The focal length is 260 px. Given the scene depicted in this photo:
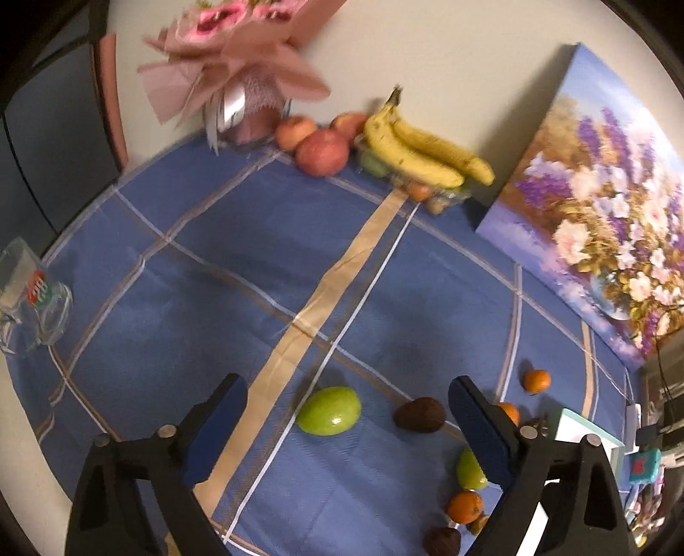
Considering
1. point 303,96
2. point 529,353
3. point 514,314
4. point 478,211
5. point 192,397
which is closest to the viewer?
point 192,397

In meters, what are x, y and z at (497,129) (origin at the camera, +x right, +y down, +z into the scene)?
(0.244, -0.276, 0.305)

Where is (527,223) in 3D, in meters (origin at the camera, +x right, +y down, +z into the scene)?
(0.278, -0.119, 0.321)

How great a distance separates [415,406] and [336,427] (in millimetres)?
73

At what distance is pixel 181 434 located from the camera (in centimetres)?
6.1

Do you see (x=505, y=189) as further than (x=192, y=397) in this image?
Yes

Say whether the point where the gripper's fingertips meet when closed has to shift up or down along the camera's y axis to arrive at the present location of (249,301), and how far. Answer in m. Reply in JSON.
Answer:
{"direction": "up", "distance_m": 0.034}

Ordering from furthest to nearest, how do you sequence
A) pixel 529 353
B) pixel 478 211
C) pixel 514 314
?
pixel 478 211 → pixel 514 314 → pixel 529 353

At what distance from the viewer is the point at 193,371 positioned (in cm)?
19.9

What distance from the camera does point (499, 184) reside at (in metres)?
0.379

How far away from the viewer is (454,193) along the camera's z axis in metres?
0.331

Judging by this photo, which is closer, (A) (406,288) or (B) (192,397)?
(B) (192,397)

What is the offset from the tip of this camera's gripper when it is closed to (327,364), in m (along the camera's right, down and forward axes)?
(-0.016, 0.022, 0.100)

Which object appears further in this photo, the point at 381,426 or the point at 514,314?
the point at 514,314

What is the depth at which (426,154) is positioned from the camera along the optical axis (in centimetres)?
33.6

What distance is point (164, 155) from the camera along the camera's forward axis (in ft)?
1.080

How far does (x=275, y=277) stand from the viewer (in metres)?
0.260

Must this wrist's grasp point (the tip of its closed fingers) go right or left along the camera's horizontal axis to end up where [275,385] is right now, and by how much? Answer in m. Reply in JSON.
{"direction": "left", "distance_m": 0.060}

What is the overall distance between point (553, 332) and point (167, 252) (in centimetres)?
53.9

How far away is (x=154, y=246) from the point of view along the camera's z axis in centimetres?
24.6

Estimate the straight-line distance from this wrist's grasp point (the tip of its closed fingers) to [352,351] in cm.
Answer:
11.1

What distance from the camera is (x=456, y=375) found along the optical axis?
0.250 metres

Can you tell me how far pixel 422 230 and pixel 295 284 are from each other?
0.191 metres

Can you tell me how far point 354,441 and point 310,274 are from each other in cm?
16.8

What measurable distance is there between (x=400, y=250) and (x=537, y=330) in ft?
0.766

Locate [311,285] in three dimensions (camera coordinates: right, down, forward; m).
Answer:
(-0.035, -0.016, 0.264)

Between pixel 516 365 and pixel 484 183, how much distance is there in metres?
0.258
